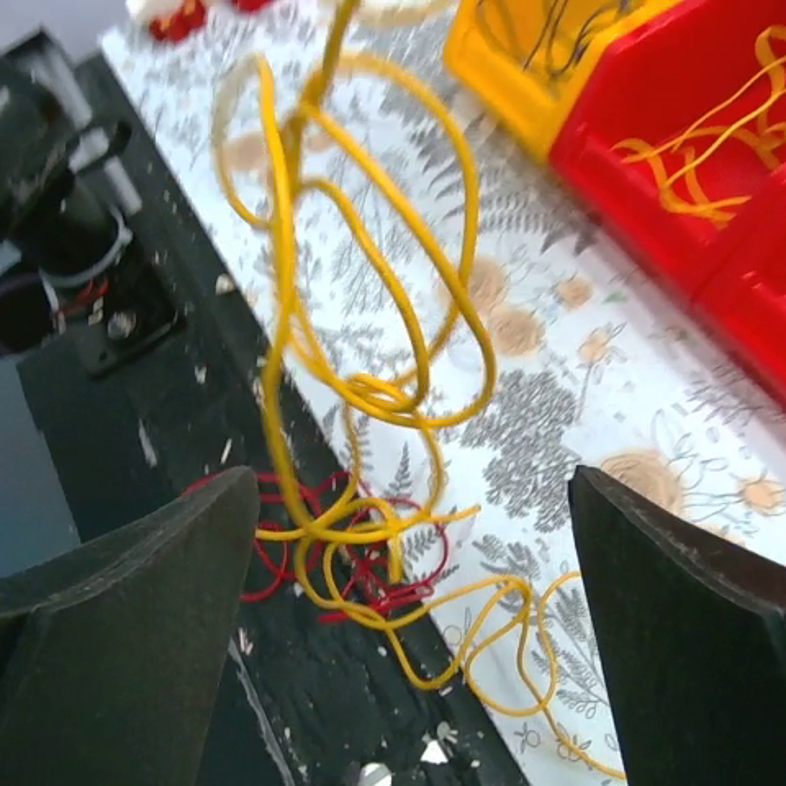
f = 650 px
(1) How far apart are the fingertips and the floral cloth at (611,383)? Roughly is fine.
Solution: 20 cm
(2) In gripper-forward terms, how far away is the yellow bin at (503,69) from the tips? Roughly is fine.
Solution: 31 cm
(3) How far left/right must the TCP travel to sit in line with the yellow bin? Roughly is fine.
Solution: right by 5 cm
